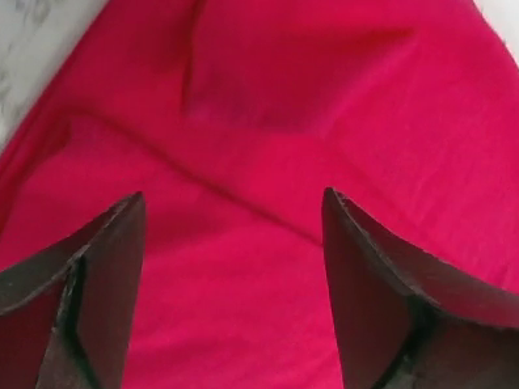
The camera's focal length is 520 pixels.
What is the depth value of the red cloth @ (295, 46) (mm)? No need to be exact. Tell me briefly.
=> Depth: 200 millimetres.
gripper axis vs the red cloth @ (295, 46): inside 50 millimetres?
=> Yes
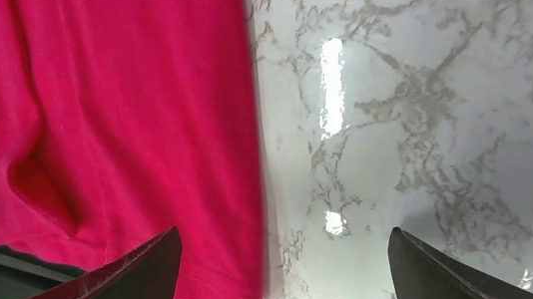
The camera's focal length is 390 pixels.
What is the depth value of the red cloth @ (114, 115) (mm)? No need to be exact. Tell me briefly.
=> Depth: 197 millimetres.
